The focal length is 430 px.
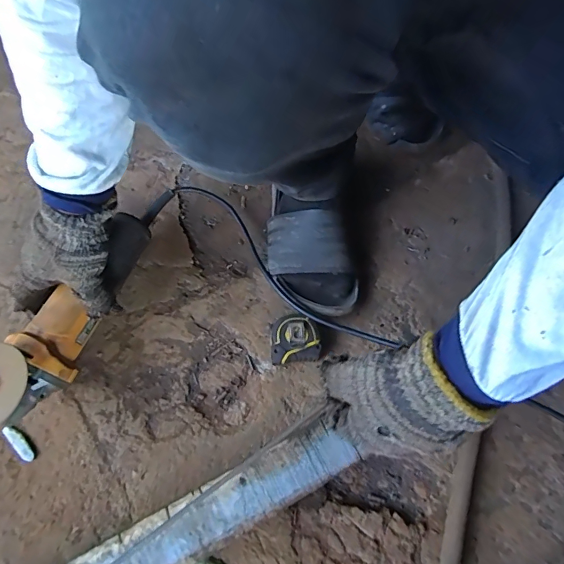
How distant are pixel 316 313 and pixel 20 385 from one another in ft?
1.044

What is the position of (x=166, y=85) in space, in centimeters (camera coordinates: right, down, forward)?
(-4.7, -7.9, 17.2)

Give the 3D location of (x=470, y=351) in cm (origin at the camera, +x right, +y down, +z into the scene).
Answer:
(12.4, 4.6, 28.1)

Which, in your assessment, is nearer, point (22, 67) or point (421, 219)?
point (22, 67)

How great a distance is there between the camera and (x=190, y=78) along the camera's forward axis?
6.56 inches

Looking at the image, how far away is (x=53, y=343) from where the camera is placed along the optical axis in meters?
0.454

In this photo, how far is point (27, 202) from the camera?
23.63 inches

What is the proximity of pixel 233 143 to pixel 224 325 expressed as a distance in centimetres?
35.6

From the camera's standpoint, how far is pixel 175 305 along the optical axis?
54.3 cm

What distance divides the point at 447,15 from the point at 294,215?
0.265m

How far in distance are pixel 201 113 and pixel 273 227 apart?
0.372 meters

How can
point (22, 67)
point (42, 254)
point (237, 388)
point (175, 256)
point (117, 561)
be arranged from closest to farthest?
point (22, 67) < point (117, 561) < point (42, 254) < point (237, 388) < point (175, 256)

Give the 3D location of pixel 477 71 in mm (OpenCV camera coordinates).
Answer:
(164, -177, 359)

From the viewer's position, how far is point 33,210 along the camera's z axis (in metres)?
0.596

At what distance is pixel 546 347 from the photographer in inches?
10.29

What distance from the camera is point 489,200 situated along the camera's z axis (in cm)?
60.7

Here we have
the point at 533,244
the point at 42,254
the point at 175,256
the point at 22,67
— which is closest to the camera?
the point at 533,244

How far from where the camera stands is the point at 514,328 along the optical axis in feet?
0.885

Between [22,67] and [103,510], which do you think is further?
[103,510]

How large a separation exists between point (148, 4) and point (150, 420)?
438mm

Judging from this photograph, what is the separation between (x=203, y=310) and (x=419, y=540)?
35.6cm

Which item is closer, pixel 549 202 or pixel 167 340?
pixel 549 202

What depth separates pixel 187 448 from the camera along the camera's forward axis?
0.479 metres
